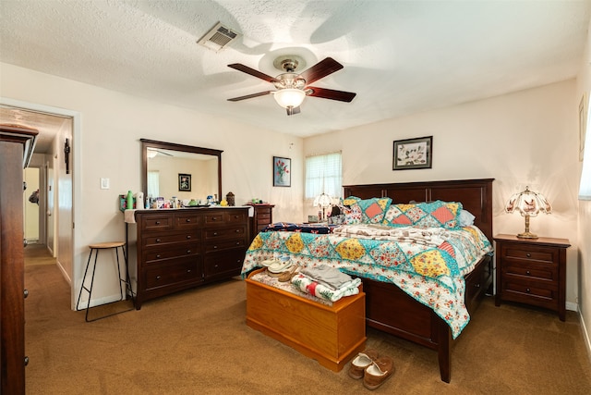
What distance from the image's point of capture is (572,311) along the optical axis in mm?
2953

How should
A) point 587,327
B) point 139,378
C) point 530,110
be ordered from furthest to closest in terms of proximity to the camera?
1. point 530,110
2. point 587,327
3. point 139,378

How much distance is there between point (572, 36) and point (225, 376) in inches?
146

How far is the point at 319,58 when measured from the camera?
2580mm

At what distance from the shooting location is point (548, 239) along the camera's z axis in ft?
9.86

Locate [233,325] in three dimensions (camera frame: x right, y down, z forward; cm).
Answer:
(-59, 121, 266)

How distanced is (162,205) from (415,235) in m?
3.03

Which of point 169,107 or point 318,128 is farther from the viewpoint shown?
point 318,128

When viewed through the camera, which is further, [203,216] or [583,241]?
[203,216]

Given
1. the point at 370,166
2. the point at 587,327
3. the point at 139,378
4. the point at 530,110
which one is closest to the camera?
the point at 139,378

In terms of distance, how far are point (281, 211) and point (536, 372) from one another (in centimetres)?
410

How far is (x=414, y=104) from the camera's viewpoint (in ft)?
12.6

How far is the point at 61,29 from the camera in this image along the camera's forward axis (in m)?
2.13

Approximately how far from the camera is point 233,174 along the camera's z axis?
15.1 ft

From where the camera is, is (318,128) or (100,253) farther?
(318,128)

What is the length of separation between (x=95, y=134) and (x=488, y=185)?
477cm

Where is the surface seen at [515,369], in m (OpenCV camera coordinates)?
(1.55, 1.21, 1.97)

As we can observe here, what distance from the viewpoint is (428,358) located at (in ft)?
6.89

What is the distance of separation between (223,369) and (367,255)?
1379 millimetres

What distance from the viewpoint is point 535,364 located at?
2.02 meters

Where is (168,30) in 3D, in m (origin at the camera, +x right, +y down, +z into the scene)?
(-0.98, -1.29, 2.15)

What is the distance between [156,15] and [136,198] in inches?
86.0

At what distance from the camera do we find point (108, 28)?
6.96 ft
